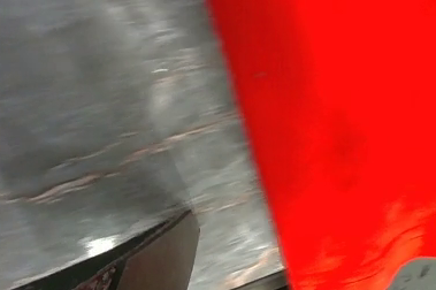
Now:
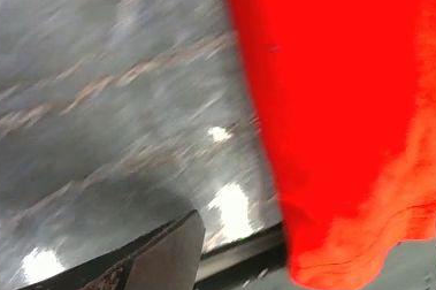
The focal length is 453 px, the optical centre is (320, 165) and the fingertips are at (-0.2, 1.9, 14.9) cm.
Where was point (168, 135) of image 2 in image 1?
[197, 192]
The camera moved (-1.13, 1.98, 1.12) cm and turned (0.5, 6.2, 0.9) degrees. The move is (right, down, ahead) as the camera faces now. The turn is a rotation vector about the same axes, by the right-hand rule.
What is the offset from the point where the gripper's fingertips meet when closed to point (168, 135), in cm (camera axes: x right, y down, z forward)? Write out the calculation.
Match in image 1: (197, 192)
Lens distortion: small
Without the rotation = (197, 192) rotated by (-0.5, -6.2, -0.9) degrees = (143, 199)
Parallax in y = 199 - 135 = 64 px
Pixels from centre = 199 - 165 = 34 px
Depth = (focal length * move down - pixels from centre * move ahead) / parallax = (453 * 1.98 - 34 * 1.12) / 64 = (896.94 - 38.08) / 64 = 858.86 / 64 = 13.4 cm
Right of the camera = (x - centre x) * depth / focal length = (168 - 320) * 13.4 / 453 = -4.5 cm
Down from the camera = (y - centre y) * depth / focal length = (135 - 165) * 13.4 / 453 = -0.9 cm
Offset = (right, down, depth) - fingertips = (-4.5, -0.9, 13.4) - (-0.2, 1.9, 14.9) = (-4.3, -2.8, -1.5) cm
Is that point where the fingertips would close? no
